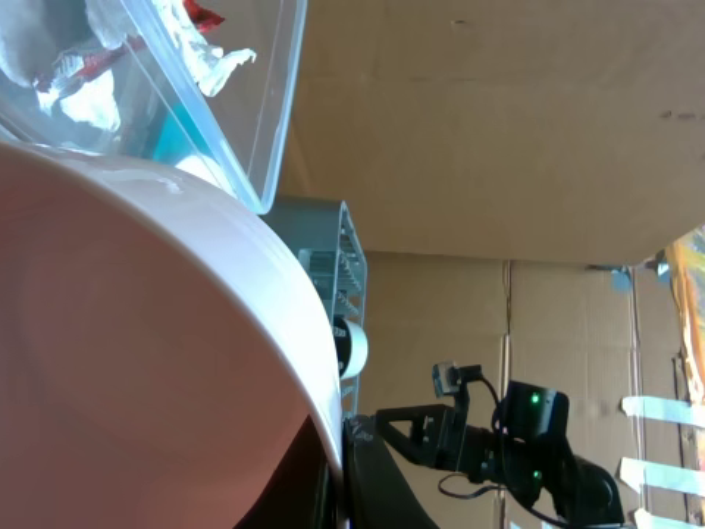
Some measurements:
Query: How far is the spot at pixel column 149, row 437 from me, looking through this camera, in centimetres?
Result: 11 centimetres
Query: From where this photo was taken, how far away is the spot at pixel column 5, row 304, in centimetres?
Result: 10 centimetres
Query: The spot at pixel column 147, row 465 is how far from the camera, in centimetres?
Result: 11 centimetres
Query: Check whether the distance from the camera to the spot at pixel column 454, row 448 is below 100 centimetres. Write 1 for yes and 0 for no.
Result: 1
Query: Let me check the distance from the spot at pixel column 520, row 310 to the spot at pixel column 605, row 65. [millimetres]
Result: 759 millimetres
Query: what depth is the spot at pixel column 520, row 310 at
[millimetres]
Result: 1235 millimetres
